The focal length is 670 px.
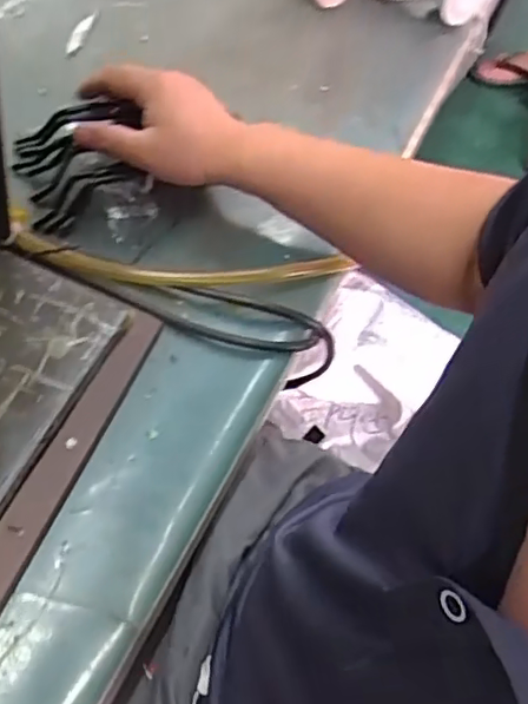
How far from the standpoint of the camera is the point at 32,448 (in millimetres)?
429

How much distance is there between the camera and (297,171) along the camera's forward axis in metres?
0.559

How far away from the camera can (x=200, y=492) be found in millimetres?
491

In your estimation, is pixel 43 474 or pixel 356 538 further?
pixel 43 474

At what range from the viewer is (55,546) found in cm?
42.5

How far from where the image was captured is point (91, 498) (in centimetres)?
45.1

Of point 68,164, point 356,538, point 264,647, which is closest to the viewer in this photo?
point 356,538

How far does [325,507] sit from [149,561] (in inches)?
5.97

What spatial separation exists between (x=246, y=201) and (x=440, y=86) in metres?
0.285

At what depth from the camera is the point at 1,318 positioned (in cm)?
47.4

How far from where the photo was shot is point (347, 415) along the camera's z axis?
3.941 feet

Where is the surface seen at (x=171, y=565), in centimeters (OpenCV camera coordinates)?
(-6.6, 15.2, 45.2)

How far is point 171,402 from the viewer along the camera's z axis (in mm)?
512

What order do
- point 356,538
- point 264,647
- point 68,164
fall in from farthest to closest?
point 68,164 > point 264,647 > point 356,538

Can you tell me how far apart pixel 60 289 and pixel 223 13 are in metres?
0.422

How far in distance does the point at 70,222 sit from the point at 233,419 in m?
0.222

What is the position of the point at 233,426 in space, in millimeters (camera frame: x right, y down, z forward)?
(-27, 62, 527)

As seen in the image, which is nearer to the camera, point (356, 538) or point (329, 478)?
point (356, 538)

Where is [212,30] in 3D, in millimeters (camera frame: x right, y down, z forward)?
(-65, -340, 771)

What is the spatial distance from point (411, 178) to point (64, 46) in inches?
15.43

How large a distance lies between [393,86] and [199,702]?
0.628 m

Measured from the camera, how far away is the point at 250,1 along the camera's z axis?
0.777 meters
